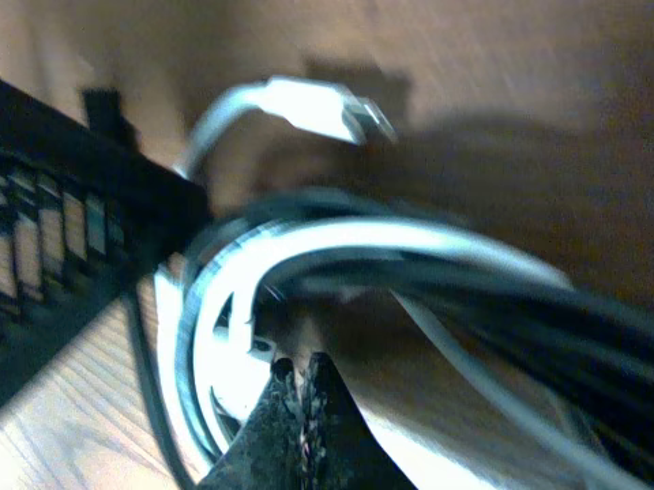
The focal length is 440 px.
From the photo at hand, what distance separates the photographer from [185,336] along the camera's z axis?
0.107 metres

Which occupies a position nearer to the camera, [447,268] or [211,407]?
[447,268]

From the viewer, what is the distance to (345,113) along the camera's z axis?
0.086m

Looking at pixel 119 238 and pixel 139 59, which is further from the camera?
pixel 139 59

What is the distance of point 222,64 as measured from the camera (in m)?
0.102

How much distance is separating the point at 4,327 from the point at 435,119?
0.081 m

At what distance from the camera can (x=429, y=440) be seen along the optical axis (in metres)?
0.090

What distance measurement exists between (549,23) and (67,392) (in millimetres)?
232

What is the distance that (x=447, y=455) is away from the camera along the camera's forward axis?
0.089m

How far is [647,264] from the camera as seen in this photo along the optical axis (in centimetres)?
6.5

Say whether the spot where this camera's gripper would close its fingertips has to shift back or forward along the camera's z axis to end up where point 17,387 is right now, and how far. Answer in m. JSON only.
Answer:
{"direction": "back", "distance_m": 0.023}

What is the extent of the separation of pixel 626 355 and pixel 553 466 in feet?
0.084

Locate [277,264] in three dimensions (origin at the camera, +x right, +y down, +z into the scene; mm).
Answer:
(-11, 4, 94)

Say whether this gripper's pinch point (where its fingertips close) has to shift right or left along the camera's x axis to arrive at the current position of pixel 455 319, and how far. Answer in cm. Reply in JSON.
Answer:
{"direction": "right", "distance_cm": 3.1}

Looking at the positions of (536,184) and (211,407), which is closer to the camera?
(536,184)

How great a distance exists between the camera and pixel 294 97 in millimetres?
92

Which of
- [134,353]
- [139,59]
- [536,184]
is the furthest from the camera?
[134,353]

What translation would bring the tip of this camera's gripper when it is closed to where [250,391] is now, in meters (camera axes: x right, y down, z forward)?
(-0.011, 0.002, 0.014)

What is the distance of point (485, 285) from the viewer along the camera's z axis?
0.242ft

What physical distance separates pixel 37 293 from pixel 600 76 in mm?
98

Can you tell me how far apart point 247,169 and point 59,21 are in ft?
0.317

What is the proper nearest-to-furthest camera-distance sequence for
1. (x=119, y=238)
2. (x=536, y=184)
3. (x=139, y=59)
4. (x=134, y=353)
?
1. (x=536, y=184)
2. (x=119, y=238)
3. (x=139, y=59)
4. (x=134, y=353)

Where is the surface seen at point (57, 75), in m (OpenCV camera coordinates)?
(-0.095, -0.060, 0.147)

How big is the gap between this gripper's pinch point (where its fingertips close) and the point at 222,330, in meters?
0.024

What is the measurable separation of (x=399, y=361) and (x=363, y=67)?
5.7 centimetres

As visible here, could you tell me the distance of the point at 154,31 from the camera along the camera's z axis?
0.371 ft

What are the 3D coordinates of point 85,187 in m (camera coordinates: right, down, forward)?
(-0.047, -0.011, 0.082)
